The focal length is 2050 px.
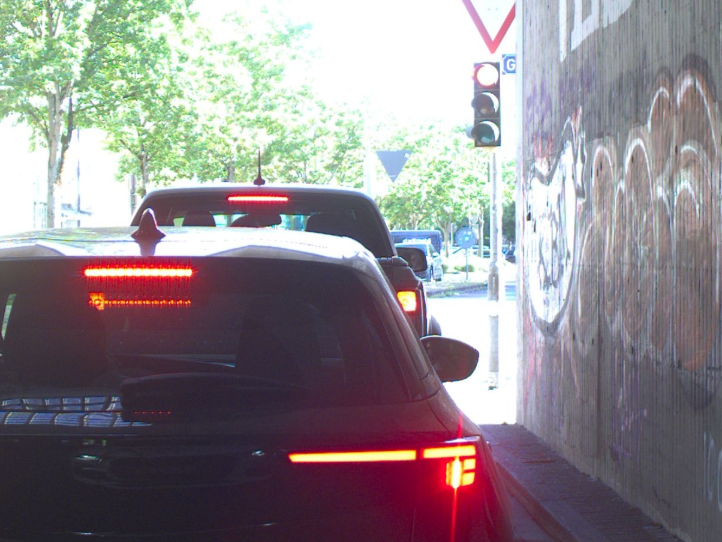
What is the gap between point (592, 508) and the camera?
11.1 metres

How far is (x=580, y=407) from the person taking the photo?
1343cm

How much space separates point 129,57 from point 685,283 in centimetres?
4944

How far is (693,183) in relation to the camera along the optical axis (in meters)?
9.71

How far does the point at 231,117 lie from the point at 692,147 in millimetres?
57997

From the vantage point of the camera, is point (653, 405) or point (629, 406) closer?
point (653, 405)

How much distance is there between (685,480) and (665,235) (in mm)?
1295

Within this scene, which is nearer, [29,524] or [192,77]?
[29,524]

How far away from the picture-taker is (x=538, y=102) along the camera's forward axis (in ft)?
51.2

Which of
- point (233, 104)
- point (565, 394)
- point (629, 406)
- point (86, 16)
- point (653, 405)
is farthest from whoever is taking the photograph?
point (233, 104)

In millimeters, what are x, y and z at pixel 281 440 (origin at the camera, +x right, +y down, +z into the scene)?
(-168, 357, 4338)

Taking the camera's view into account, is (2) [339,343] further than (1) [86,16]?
No

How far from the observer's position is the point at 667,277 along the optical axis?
1035 cm

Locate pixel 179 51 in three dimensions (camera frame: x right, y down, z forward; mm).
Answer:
(-5007, -6001, 56501)

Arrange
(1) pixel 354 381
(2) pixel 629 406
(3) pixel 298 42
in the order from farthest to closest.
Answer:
(3) pixel 298 42
(2) pixel 629 406
(1) pixel 354 381

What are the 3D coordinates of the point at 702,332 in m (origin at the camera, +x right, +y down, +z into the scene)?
(1.57, 0.28, 9.50)

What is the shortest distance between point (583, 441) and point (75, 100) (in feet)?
152

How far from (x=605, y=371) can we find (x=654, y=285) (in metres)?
1.67

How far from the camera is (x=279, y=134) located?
7806cm

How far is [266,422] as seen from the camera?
4.36 metres

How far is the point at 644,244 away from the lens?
1113 centimetres

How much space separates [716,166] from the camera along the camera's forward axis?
30.0ft

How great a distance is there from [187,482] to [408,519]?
1.56ft
